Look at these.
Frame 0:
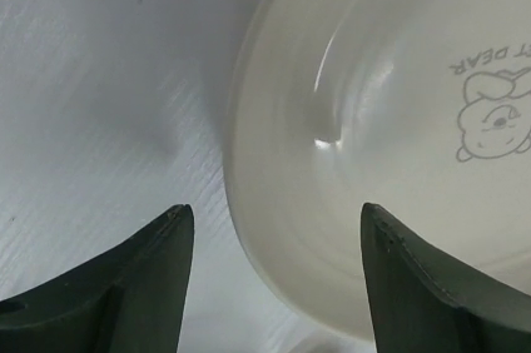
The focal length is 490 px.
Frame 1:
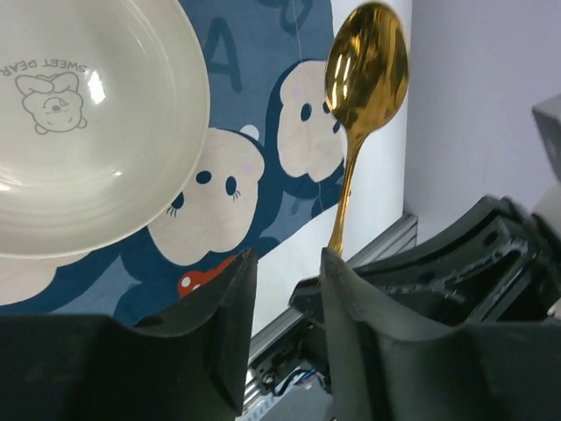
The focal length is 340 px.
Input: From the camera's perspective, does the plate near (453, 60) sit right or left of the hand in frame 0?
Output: Right
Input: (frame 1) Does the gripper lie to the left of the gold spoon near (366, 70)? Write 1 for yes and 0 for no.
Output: 1
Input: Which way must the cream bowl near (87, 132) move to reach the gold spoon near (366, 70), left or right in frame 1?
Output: Right
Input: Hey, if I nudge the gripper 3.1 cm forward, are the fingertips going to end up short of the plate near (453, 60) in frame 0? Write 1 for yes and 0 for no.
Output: 1
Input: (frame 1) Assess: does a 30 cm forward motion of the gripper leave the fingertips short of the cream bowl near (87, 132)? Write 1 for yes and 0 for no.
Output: 0
